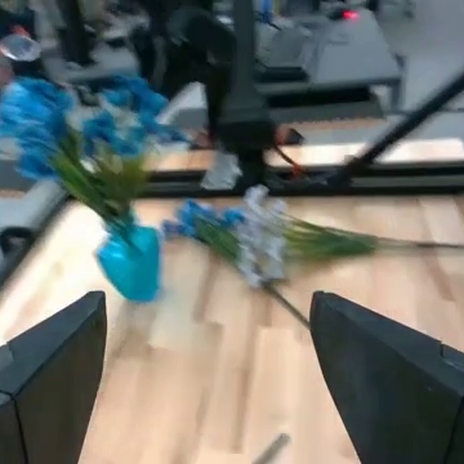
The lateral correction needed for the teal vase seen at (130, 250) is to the left.
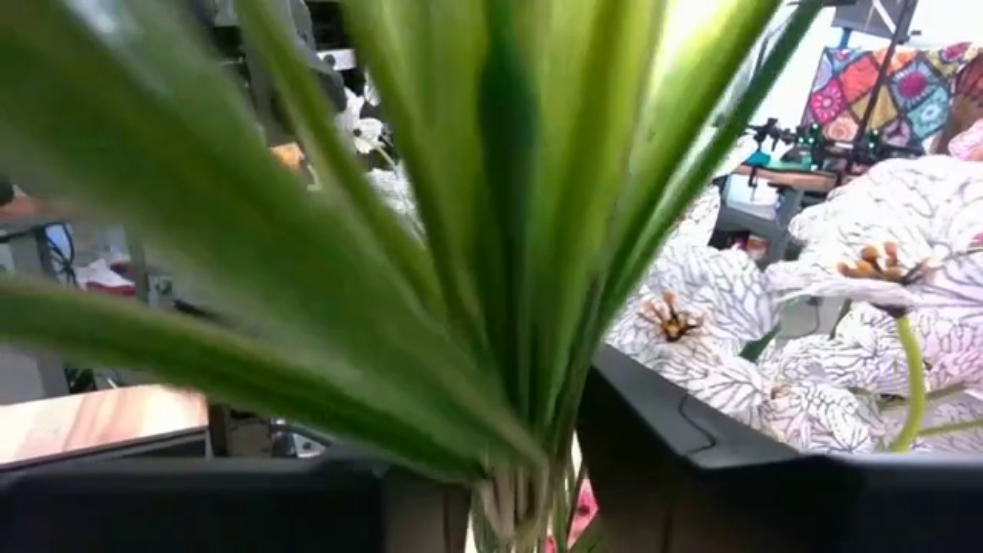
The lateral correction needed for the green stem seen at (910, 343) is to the right.
